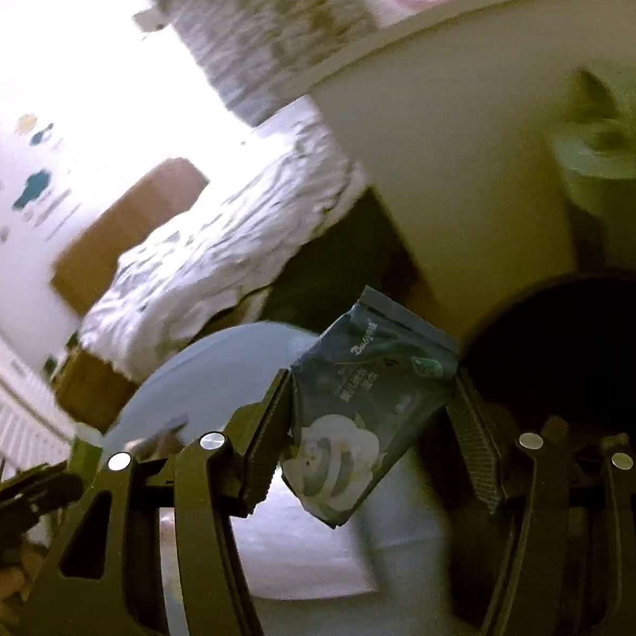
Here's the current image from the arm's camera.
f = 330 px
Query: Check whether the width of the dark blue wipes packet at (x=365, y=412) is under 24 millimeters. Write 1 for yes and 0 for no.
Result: 0
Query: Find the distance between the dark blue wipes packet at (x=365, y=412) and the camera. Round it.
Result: That's 0.11 meters.
